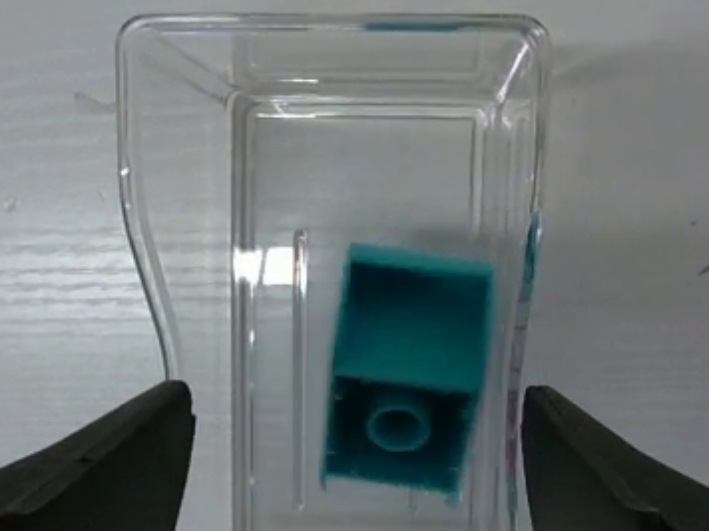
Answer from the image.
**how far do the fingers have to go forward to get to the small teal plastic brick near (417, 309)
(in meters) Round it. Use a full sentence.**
The axial distance from the jaws to the small teal plastic brick near (417, 309) is 0.03 meters.

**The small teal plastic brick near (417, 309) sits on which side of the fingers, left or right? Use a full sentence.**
To grasp the small teal plastic brick near (417, 309), the jaws have to slide right.

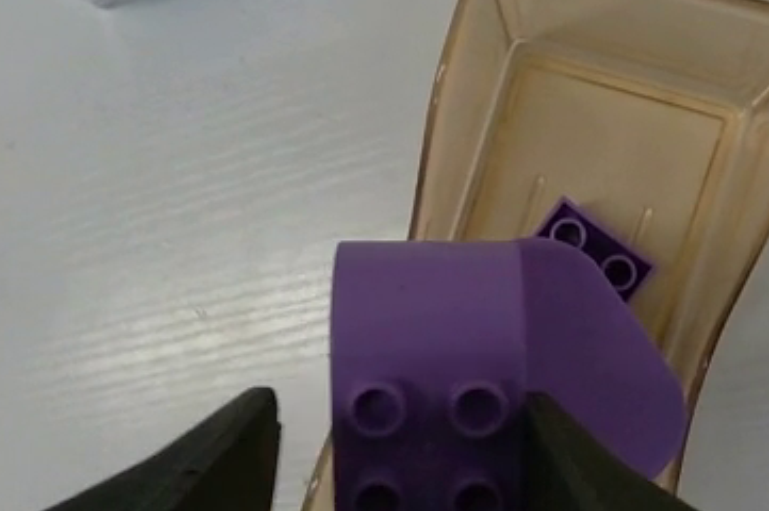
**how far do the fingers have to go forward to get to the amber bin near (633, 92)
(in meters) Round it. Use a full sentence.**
The axial distance from the jaws to the amber bin is 0.12 meters.

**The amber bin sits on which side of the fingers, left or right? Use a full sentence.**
To grasp the amber bin, the jaws have to slide right.

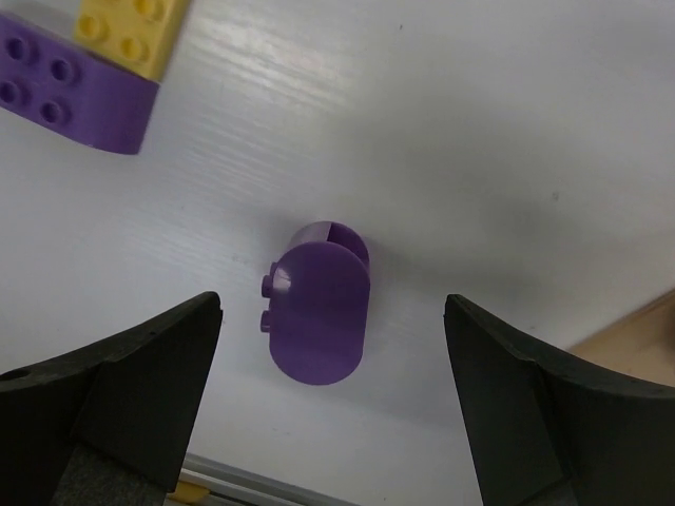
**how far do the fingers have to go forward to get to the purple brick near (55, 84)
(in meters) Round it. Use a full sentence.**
The axial distance from the jaws to the purple brick near (55, 84) is 0.06 meters.

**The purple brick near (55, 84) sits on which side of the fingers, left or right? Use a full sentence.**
To grasp the purple brick near (55, 84), the jaws have to slide left.

